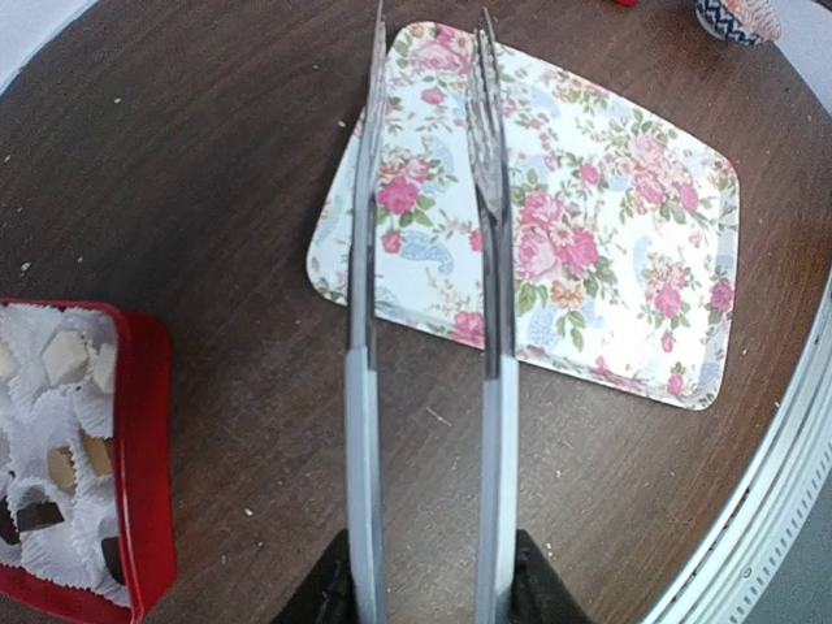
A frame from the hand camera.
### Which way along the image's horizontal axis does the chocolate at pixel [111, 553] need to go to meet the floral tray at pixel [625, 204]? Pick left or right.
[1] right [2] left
[1] right

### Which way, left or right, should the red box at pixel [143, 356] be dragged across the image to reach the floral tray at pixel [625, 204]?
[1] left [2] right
[2] right

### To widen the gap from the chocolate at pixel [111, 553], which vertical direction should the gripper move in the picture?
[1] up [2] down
[1] up

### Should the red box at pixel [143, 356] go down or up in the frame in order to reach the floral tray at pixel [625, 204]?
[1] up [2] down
[1] up

